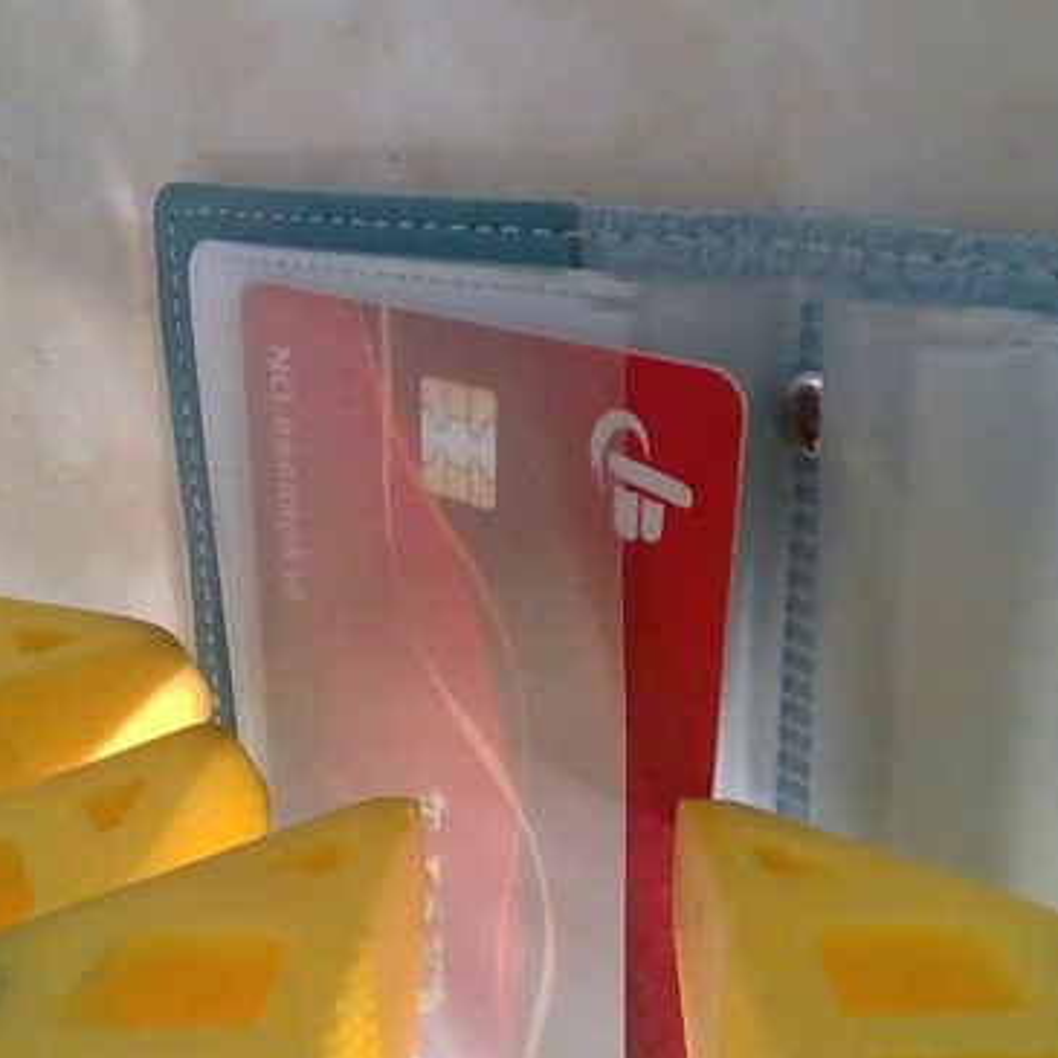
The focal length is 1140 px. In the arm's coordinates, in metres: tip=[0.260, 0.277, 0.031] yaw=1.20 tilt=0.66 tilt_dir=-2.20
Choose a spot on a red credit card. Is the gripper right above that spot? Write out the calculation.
Red credit card: pixel (497, 508)
Where the gripper would land: (612, 805)
Gap right in the picture ≈ -0.012 m
Gap up in the picture ≈ 0.025 m
Picture right, in the arm's axes = (cos(yaw), sin(yaw)) = (cos(1.20), sin(1.20)) = (0.362, 0.932)
Picture up, in the arm's axes = (-sin(yaw), cos(yaw)) = (-0.932, 0.362)
Move = gap right × picture right + gap up × picture up = -0.012 × (0.362, 0.932) + 0.025 × (-0.932, 0.362) = (-0.028, -0.002) m
Goal = tip + move = (0.260, 0.277) + (-0.028, -0.002) = (0.232, 0.275) m
Length of the move = √((-0.028)² + (-0.002)²) = 0.028 m
Lined up (within 0.02 m)? 0.028 ≥ 0.02, so no
